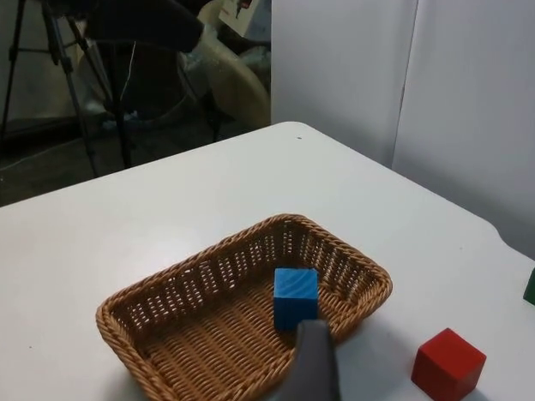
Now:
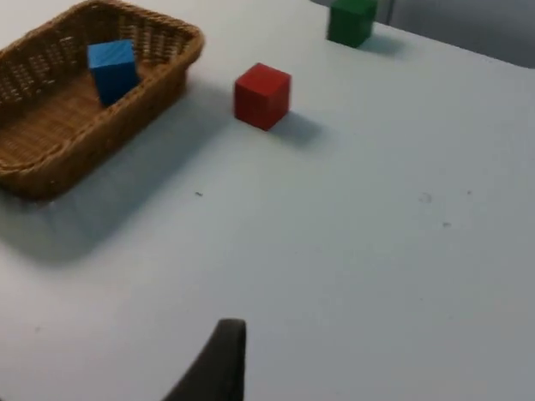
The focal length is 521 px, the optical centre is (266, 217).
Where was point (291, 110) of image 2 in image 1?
[476, 388]
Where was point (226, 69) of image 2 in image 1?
[406, 311]
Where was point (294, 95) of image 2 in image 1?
[481, 366]
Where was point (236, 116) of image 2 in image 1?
[412, 379]
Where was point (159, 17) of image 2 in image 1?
[347, 249]
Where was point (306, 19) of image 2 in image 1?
[501, 267]
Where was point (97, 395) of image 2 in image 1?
out of view
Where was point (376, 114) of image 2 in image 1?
out of view
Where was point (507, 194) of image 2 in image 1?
out of view
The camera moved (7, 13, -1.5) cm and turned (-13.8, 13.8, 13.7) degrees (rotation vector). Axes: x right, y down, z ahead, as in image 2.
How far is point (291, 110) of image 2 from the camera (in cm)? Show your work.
In image 1: (476, 388)
Lens distortion: small
Without the rotation = (476, 388) rotated by (13.8, -13.8, -13.7) degrees = (353, 216)
Parallax in y = 216 - 110 = 106 px
Pixels from centre = 216 - 217 = -1 px
Depth = (focal length · move down - pixels from centre · move ahead) / parallax = (521 · 13 - (-1) · (-1.5)) / 106 = (6773 - 1.5) / 106 = 6771.5 / 106 = 63.9 cm
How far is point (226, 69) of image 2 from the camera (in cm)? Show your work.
In image 1: (406, 311)
Lens distortion: small
Without the rotation = (406, 311) rotated by (13.8, -13.8, -13.7) degrees = (280, 164)
Parallax in y = 164 - 69 = 95 px
Pixels from centre = 164 - 217 = -53 px
Depth = (focal length · move down - pixels from centre · move ahead) / parallax = (521 · 13 - (-53) · (-1.5)) / 95 = (6773 - 79.5) / 95 = 6693.5 / 95 = 70.5 cm
